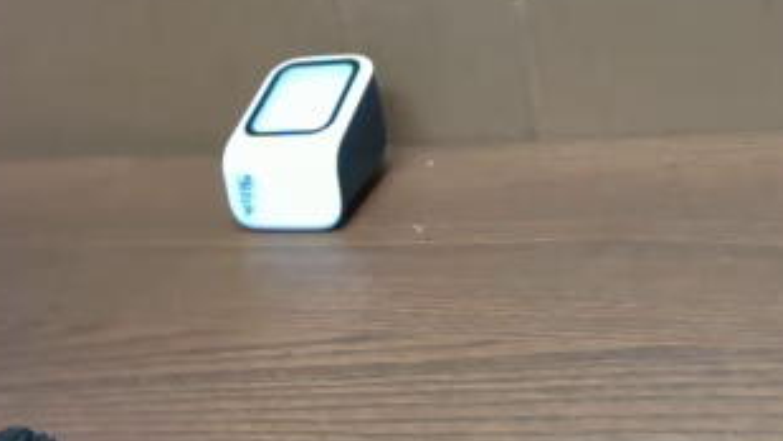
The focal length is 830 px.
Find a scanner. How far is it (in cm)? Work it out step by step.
Location: (305, 138)
Edge pixels: (226, 143), (386, 143)
Size in the image = 386 - 226 = 160 px
Real size ≈ 11.6 cm
Distance from the camera = focal length * real size / size in the image = 830 * 11.6 / 160 = 60.2 cm
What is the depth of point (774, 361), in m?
0.38
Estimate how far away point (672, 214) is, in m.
0.52
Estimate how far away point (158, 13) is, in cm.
70.9
